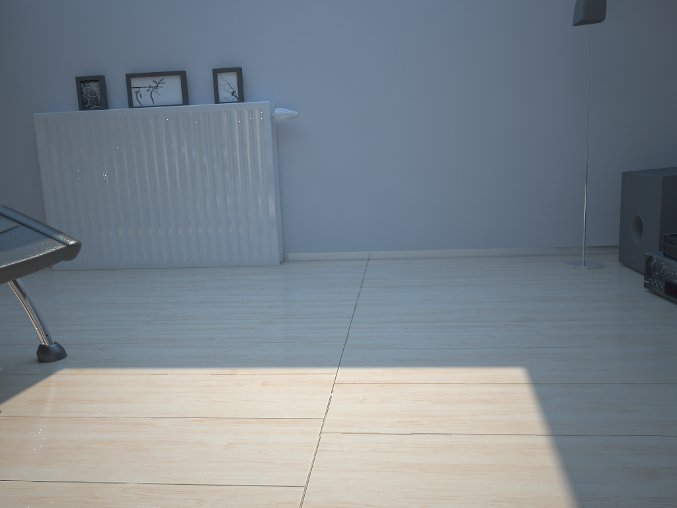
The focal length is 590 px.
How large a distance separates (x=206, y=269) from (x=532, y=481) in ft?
7.22

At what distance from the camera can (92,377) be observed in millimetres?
1507

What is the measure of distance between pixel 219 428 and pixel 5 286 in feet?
6.58

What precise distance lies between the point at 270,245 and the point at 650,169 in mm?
1858

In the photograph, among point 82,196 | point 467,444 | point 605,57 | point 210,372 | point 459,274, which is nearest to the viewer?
point 467,444

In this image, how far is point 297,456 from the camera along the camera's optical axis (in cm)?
107

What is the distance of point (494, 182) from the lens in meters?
2.87

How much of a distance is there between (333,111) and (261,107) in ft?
1.17

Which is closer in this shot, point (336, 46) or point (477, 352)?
point (477, 352)

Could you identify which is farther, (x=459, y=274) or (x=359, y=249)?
(x=359, y=249)

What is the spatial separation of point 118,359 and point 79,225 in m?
1.59

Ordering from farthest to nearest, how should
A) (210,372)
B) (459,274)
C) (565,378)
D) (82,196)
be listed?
(82,196)
(459,274)
(210,372)
(565,378)

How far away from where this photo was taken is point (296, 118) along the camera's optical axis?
2.91 meters

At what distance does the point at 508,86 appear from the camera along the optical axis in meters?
2.79

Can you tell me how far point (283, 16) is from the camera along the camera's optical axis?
2.84 metres

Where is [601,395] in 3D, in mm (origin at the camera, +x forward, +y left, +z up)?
(1273, -572, -307)

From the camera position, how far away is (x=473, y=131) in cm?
284

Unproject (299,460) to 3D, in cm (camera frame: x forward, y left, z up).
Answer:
(106, 7, -37)

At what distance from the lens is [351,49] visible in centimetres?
283

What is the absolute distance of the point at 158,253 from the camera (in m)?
2.98

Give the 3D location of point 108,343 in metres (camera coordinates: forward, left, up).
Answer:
(1.78, 0.70, -0.27)

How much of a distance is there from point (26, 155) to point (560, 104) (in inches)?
107

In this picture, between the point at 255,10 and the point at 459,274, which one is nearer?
the point at 459,274
